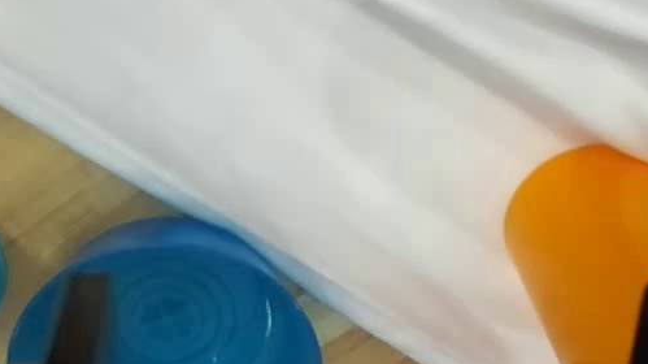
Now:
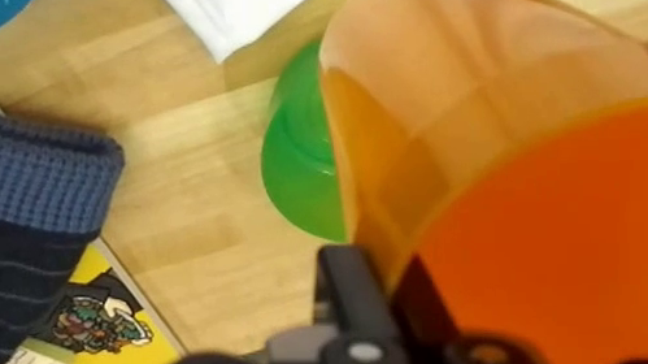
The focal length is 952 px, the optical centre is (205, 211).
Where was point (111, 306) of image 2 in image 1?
out of view
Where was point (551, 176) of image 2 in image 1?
out of view
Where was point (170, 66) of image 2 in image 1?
out of view
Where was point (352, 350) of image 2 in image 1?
on the gripper
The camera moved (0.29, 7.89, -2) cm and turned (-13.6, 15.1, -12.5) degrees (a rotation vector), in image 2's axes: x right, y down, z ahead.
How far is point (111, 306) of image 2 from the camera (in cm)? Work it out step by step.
Same point in image 1: out of view, so can't triangulate
Depth ≈ 55.6 cm
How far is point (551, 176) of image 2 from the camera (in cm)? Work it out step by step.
Same point in image 1: out of view, so can't triangulate
Depth ≈ 21.8 cm
